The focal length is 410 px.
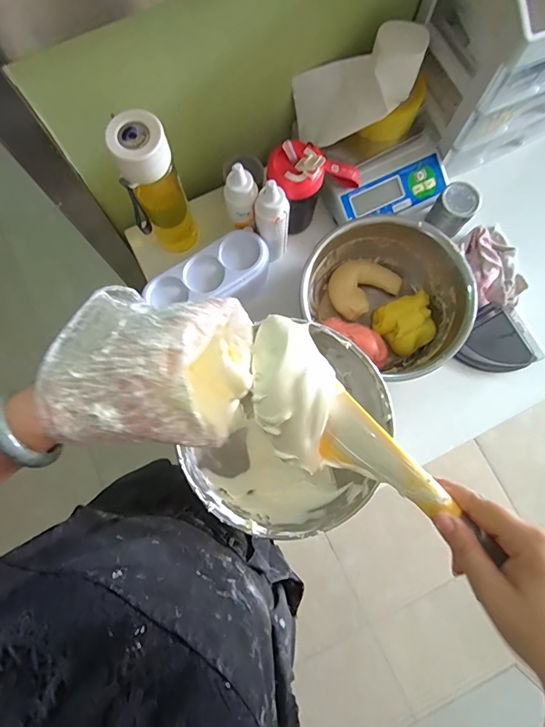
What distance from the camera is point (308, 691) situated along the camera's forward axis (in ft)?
4.28

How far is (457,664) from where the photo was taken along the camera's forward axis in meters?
1.36

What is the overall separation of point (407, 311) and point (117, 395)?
20.00 inches

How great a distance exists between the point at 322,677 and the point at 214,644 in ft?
4.41

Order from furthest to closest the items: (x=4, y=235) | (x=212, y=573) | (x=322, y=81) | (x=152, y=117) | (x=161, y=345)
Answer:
1. (x=4, y=235)
2. (x=322, y=81)
3. (x=152, y=117)
4. (x=212, y=573)
5. (x=161, y=345)

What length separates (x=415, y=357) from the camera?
0.69 m

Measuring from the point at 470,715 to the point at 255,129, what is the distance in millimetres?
1664

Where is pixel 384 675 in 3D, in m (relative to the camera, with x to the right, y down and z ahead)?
(0.369, 1.026, 1.356)

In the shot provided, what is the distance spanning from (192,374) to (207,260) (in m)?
0.33

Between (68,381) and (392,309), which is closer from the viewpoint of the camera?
(68,381)

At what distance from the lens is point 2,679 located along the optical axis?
192 millimetres

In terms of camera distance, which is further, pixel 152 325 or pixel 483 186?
pixel 483 186

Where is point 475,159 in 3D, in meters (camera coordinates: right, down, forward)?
(0.378, -0.380, 0.767)

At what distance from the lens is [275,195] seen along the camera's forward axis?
58.1 cm

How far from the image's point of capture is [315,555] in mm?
1411

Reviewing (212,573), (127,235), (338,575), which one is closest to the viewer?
(212,573)

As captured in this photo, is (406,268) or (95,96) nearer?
(95,96)

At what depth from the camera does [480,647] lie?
4.408ft

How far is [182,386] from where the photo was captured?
0.30 metres

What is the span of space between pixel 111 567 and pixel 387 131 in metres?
0.74

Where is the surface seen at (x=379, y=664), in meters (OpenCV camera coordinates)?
(0.353, 0.988, 1.354)

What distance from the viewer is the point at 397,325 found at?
672 millimetres

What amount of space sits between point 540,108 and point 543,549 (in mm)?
738
